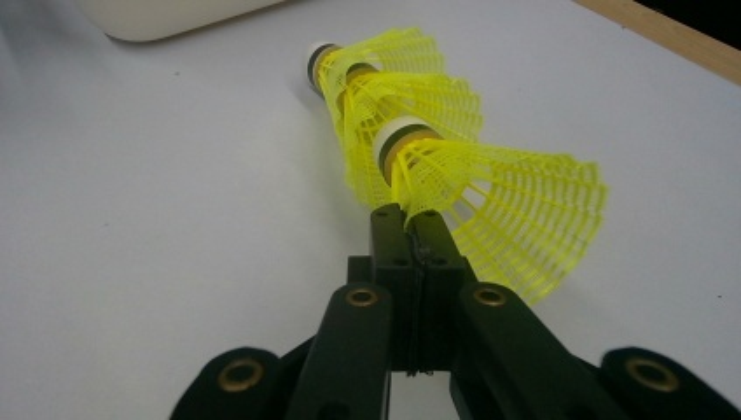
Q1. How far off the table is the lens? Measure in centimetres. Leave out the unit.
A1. 14.6

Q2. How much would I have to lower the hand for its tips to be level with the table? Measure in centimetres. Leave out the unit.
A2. 5.0

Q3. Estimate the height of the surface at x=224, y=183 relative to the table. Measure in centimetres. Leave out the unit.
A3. 0.0

